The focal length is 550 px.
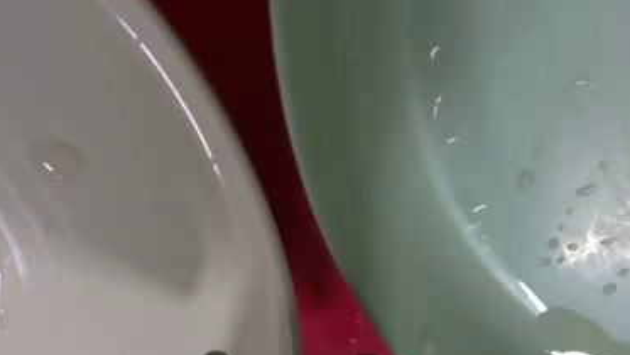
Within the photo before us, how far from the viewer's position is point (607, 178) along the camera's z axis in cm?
8.4

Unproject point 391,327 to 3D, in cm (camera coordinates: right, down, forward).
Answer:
(1.1, 2.2, 8.3)

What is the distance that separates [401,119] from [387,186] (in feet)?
0.033

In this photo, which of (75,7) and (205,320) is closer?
(75,7)

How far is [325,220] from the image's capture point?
3.00 inches

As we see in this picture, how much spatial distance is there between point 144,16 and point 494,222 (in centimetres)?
6.6

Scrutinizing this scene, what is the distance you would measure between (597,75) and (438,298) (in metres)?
0.040

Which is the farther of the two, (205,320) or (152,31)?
(205,320)

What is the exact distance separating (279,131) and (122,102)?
27 millimetres

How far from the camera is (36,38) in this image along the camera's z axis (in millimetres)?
90

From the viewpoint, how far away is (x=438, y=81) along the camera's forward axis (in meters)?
0.082

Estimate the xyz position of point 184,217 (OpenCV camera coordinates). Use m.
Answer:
(-0.024, 0.007, 0.101)

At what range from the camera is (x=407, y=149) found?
0.084m

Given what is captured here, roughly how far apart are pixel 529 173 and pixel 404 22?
3.1cm

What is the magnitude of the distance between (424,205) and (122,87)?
5.4cm

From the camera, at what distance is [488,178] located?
0.087 meters

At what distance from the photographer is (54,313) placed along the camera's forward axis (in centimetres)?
11.7

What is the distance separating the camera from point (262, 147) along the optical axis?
96 millimetres

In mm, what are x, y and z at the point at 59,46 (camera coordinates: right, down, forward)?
(-43, -22, 90)

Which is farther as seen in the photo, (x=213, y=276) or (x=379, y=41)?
(x=213, y=276)

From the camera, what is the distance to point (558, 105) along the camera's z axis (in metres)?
0.081
